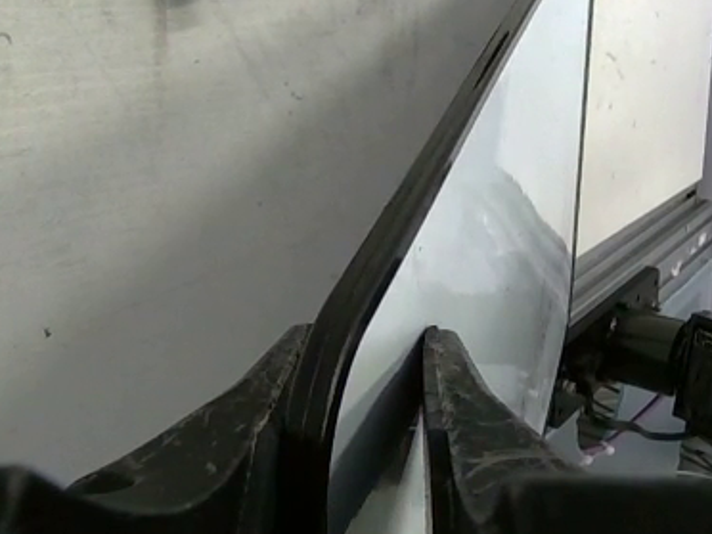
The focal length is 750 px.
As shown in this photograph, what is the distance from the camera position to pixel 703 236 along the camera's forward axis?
767 mm

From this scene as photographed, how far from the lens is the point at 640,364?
0.578m

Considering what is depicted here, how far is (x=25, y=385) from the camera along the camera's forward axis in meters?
0.253

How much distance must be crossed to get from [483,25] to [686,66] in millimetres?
331

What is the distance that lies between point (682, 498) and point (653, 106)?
0.637 meters

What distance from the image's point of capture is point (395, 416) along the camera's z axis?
14.0cm

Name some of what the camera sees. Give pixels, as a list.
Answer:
- whiteboard [517,161]

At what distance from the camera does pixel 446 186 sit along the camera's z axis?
0.164m

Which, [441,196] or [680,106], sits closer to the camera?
[441,196]

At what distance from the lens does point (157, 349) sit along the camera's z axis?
28.9 centimetres

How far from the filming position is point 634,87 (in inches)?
22.58

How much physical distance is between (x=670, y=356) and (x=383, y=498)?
0.485 m

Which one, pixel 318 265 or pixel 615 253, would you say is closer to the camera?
pixel 318 265

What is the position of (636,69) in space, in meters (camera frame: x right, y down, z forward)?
(0.218, -0.153, 0.571)

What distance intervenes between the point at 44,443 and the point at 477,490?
0.750 ft

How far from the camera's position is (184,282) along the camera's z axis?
293 millimetres

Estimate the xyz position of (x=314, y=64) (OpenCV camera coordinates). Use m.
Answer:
(-0.017, -0.086, 0.320)

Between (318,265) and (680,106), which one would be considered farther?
(680,106)
